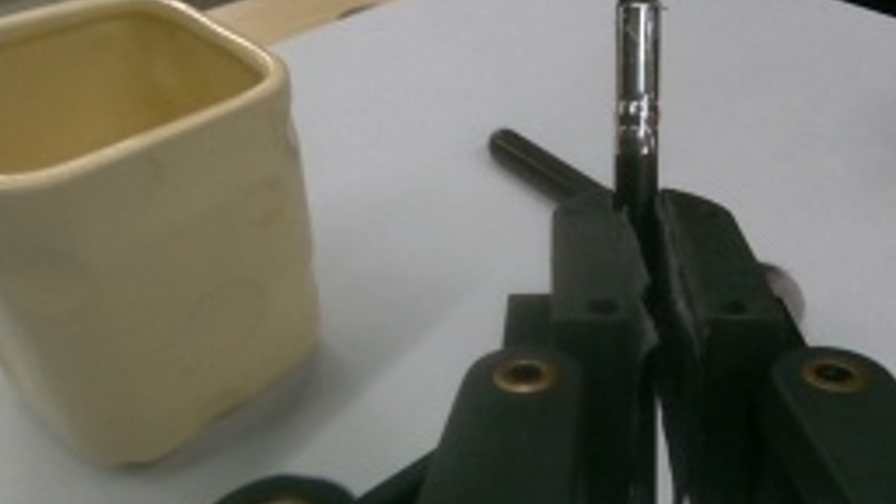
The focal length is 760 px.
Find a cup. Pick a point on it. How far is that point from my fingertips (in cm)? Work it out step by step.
Where the fingertips would meet: at (629, 256), depth ≈ 11.4 cm
Cup: at (75, 124), depth ≈ 22.9 cm
Ahead = object depth - fingertip depth = 22.9 - 11.4 = 11.5 cm
Right of the fingertips ≈ -15.8 cm
Down from the fingertips ≈ -3.3 cm
Total distance = √(ahead² + right² + down²) = √(11.5² + (-15.8)² + (-3.3)²) = 19.8 cm
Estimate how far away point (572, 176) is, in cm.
33.8
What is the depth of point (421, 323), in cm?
28.2
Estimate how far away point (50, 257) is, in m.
0.167
